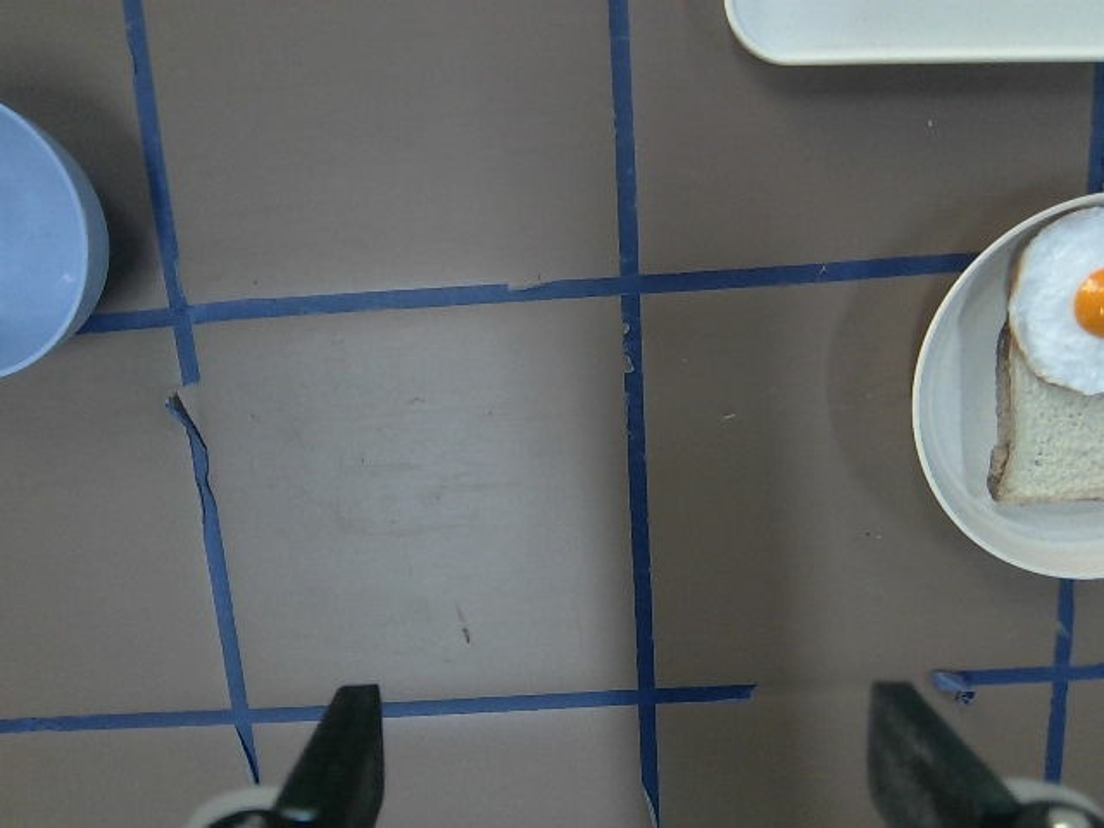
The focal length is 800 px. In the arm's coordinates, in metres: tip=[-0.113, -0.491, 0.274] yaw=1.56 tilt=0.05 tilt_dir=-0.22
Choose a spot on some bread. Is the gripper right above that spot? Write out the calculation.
Bread: at (1047, 456)
Going straight down, the gripper lands at: (587, 441)
Error right in the picture ≈ 0.239 m
Error up in the picture ≈ -0.008 m
Picture right, in the arm's axes = (cos(yaw), sin(yaw)) = (cos(1.56), sin(1.56)) = (0.011, 1.000)
Picture up, in the arm's axes = (-sin(yaw), cos(yaw)) = (-1.000, 0.011)
Move = error right × picture right + error up × picture up = 0.239 × (0.011, 1.000) + (-0.008) × (-1.000, 0.011) = (0.011, 0.239) m
New position = tip + move = (-0.113, -0.491) + (0.011, 0.239) = (-0.102, -0.252) m
Length of the move = √(0.011² + 0.239²) = 0.239 m
Lined up (within 0.02 m)? 0.239 ≥ 0.02, so no
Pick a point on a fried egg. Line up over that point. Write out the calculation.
Fried egg: at (1056, 302)
Going straight down, the gripper lands at: (587, 441)
Error right in the picture ≈ 0.230 m
Error up in the picture ≈ 0.071 m
Picture right, in the arm's axes = (cos(yaw), sin(yaw)) = (cos(1.56), sin(1.56)) = (0.011, 1.000)
Picture up, in the arm's axes = (-sin(yaw), cos(yaw)) = (-1.000, 0.011)
Move = error right × picture right + error up × picture up = 0.230 × (0.011, 1.000) + 0.071 × (-1.000, 0.011) = (-0.068, 0.231) m
New position = tip + move = (-0.113, -0.491) + (-0.068, 0.231) = (-0.181, -0.260) m
Length of the move = √((-0.068)² + 0.231²) = 0.241 m
Lined up before the move (within 0.02 m)? 0.241 ≥ 0.02, so no
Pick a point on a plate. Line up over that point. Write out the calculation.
Plate: at (1053, 539)
Going straight down, the gripper lands at: (587, 441)
Error right in the picture ≈ 0.254 m
Error up in the picture ≈ -0.057 m
Picture right, in the arm's axes = (cos(yaw), sin(yaw)) = (cos(1.56), sin(1.56)) = (0.011, 1.000)
Picture up, in the arm's axes = (-sin(yaw), cos(yaw)) = (-1.000, 0.011)
Move = error right × picture right + error up × picture up = 0.254 × (0.011, 1.000) + (-0.057) × (-1.000, 0.011) = (0.060, 0.253) m
New position = tip + move = (-0.113, -0.491) + (0.060, 0.253) = (-0.053, -0.238) m
Length of the move = √(0.060² + 0.253²) = 0.260 m
Lined up before the move (within 0.02 m)? 0.260 ≥ 0.02, so no
